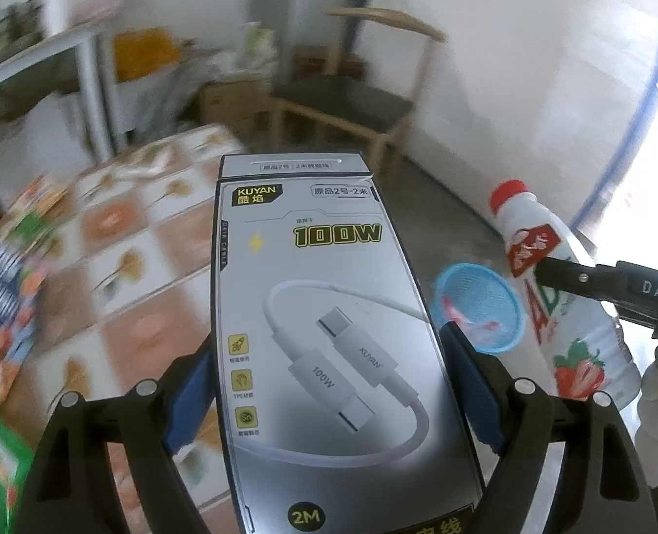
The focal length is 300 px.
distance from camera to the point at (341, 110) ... 31 inches
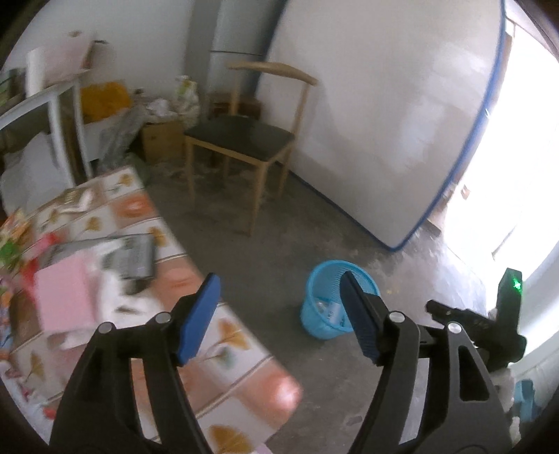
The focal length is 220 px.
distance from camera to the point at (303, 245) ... 40 inches
